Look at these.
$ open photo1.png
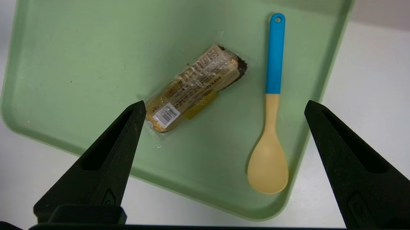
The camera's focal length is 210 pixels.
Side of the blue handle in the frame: right.
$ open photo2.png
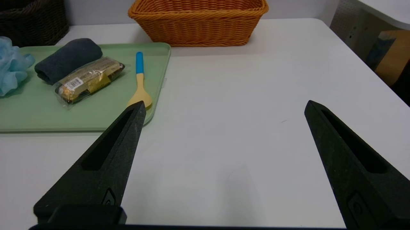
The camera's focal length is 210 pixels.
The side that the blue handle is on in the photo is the left.
